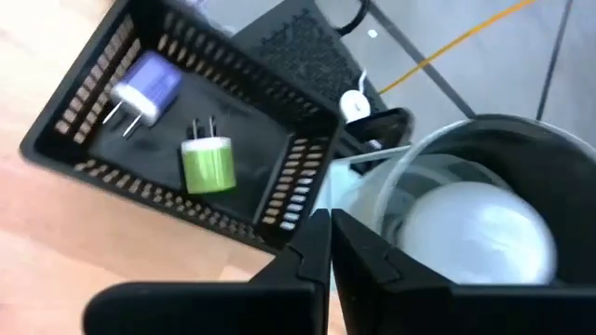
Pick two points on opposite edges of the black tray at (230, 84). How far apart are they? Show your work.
Physical size: about 16.2 cm
Edges: (71, 68), (326, 168)
Size in the image = sqrt((326 - 71)^2 + (168 - 68)^2) = 274 px
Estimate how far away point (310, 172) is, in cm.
23.1
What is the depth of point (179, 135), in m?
0.21
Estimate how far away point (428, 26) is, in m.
1.56
